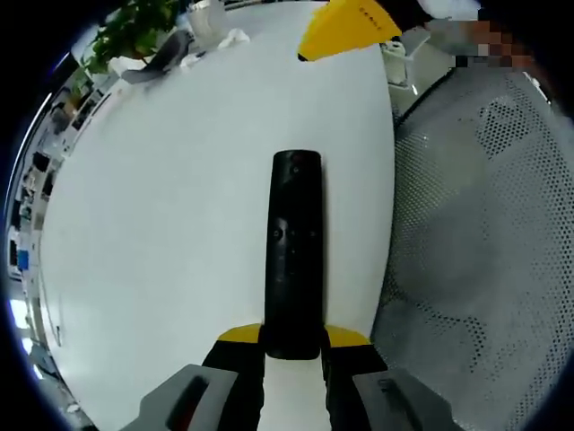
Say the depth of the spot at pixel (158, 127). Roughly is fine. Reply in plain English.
Along the camera's viewing axis, the spot at pixel (158, 127) is 177 mm out.
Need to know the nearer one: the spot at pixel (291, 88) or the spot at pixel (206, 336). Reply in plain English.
In this photo, of the spot at pixel (291, 88) and the spot at pixel (206, 336), the one closer to the camera is the spot at pixel (206, 336).
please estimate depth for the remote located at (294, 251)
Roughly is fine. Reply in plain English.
The remote located at (294, 251) has a depth from the camera of 115 mm.
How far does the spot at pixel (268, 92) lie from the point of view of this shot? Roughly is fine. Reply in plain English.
Seen from the camera, the spot at pixel (268, 92) lies at a depth of 174 mm.
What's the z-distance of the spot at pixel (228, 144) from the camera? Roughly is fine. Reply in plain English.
The distance from the camera to the spot at pixel (228, 144) comes out to 158 mm.
